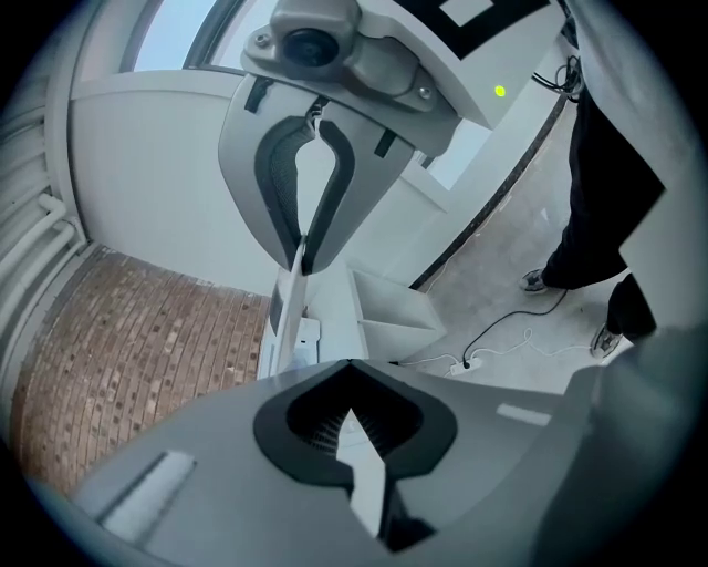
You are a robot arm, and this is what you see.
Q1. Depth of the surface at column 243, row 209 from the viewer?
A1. 71mm.

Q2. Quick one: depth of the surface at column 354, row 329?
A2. 526mm.

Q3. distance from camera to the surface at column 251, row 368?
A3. 727mm.

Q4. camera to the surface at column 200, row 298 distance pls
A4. 783mm.

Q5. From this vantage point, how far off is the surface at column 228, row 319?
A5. 817mm.

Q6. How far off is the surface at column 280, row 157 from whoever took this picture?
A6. 77mm.

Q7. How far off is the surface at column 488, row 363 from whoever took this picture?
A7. 658mm.

